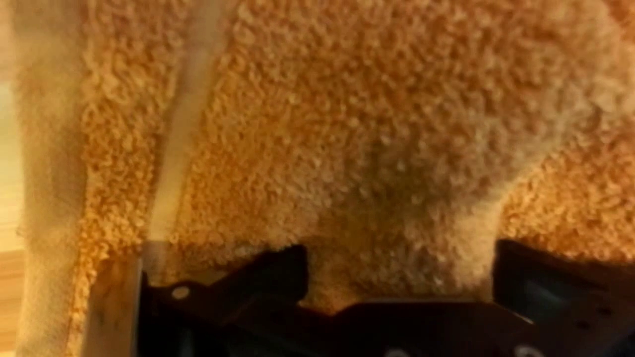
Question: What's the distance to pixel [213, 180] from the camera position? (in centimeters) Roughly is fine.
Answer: 13 centimeters

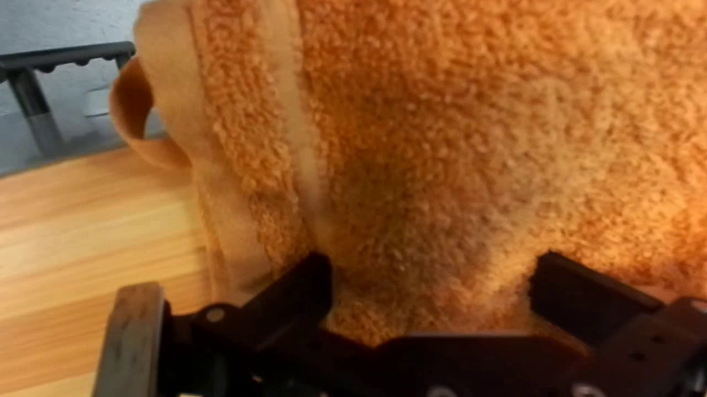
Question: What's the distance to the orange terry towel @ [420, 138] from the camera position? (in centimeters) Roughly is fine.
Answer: 11 centimeters

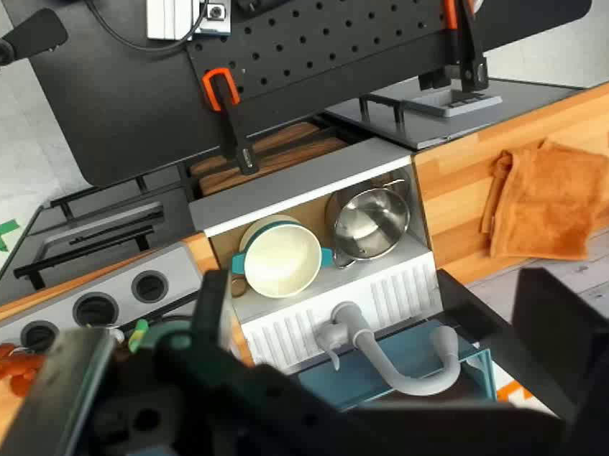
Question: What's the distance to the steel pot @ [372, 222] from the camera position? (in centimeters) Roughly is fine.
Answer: 88 centimeters

